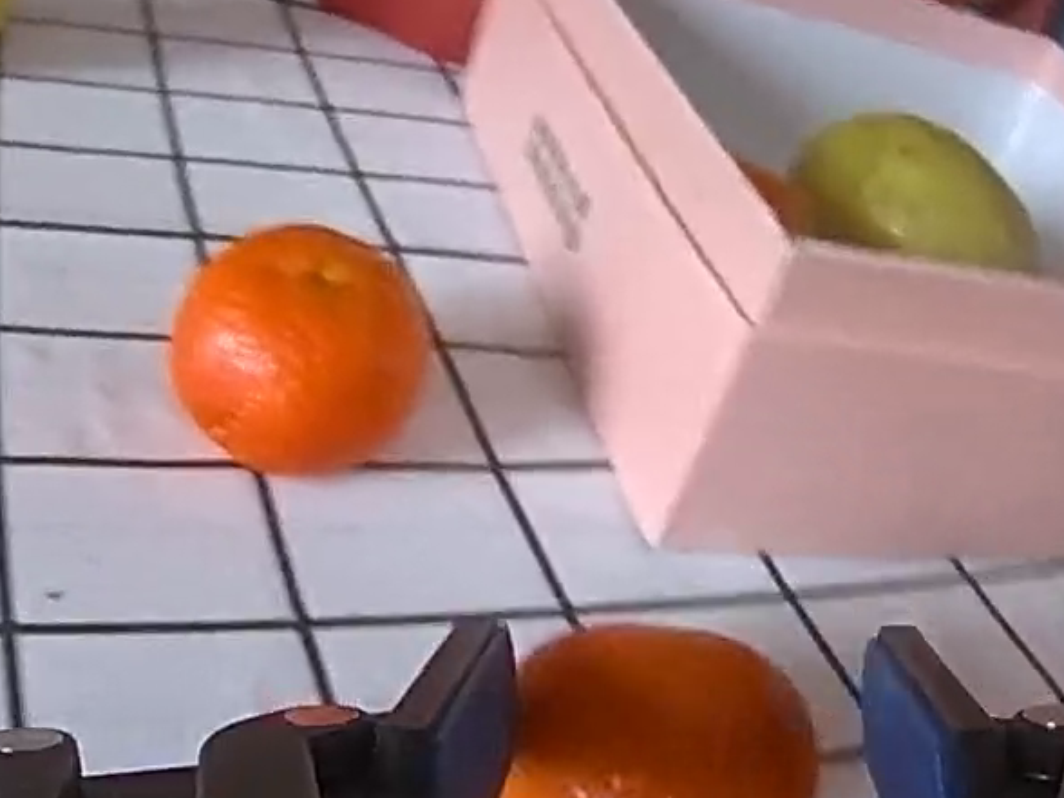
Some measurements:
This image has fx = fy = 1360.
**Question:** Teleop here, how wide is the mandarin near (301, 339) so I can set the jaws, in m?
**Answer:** Roughly 0.044 meters.

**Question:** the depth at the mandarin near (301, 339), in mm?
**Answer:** Roughly 219 millimeters.

